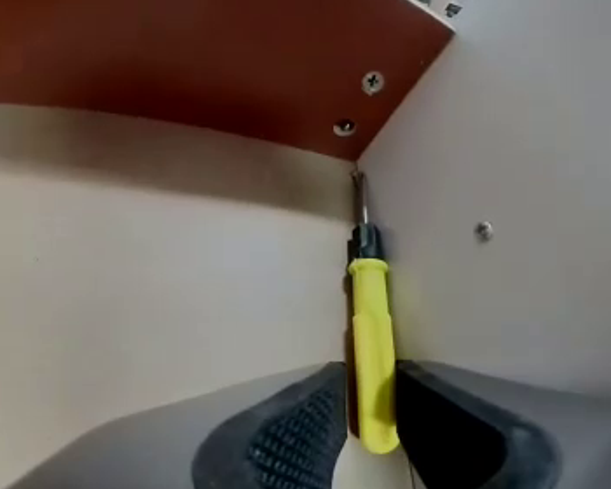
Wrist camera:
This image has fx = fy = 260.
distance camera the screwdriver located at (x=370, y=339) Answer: Roughly 10.8 centimetres.
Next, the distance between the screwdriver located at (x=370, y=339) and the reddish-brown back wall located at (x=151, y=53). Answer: Roughly 15.7 centimetres.
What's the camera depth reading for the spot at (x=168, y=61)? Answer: Roughly 10.1 centimetres.
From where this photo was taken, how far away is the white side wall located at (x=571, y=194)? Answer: Roughly 4.9 centimetres.
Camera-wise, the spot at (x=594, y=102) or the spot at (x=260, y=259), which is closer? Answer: The spot at (x=594, y=102).
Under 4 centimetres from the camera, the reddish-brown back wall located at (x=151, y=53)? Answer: No.
